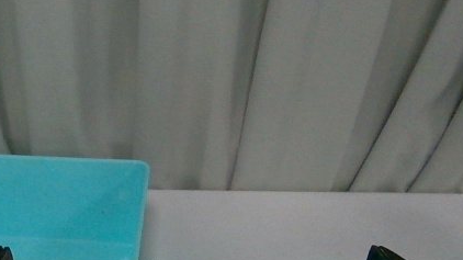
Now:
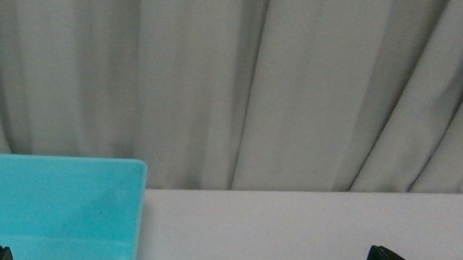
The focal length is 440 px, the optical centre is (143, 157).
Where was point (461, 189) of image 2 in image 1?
[460, 189]
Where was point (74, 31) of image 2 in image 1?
[73, 32]
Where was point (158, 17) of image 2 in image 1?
[158, 17]
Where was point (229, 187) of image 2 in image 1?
[229, 187]
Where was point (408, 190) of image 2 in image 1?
[407, 190]
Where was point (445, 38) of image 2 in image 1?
[444, 39]
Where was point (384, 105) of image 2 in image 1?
[383, 105]
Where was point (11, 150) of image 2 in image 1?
[10, 151]
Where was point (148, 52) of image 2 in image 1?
[148, 52]
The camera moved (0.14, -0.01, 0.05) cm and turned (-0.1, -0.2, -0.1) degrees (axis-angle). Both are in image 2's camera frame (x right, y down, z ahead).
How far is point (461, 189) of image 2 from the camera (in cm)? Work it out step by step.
In image 1: (460, 189)
Lens distortion: small
With the camera's turn undone = (460, 189) rotated by (0.1, 0.2, 0.1) degrees = (462, 189)
Shift in x = 462 - 461 = 1 px, too small to triangulate
Estimated depth ≈ 57.1 cm
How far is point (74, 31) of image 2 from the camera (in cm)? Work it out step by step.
In image 1: (73, 32)
Lens distortion: small
With the camera's turn undone = (73, 32) rotated by (0.1, 0.2, 0.1) degrees = (75, 31)
Shift in x = 75 - 74 = 1 px, too small to triangulate
Estimated depth ≈ 44.4 cm
